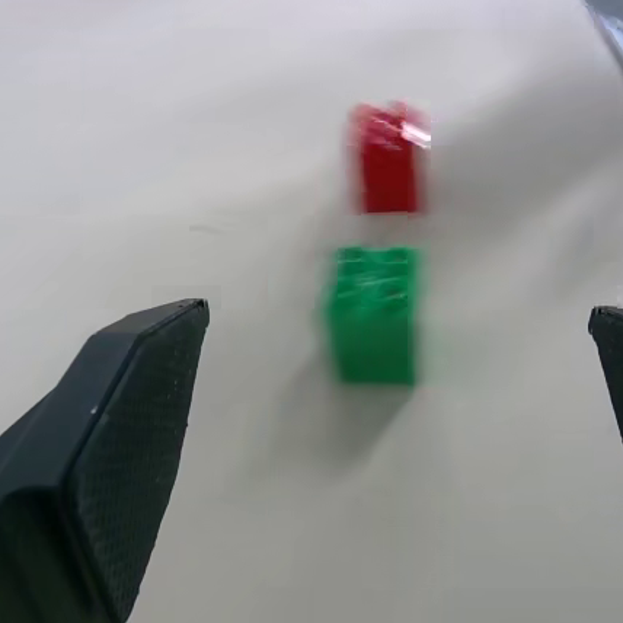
Taking its longest dimension, the red cube measures about five centimetres.
By my estimate, the red cube is twenty-six centimetres from the camera.
The physical width of the red cube comes out to three centimetres.
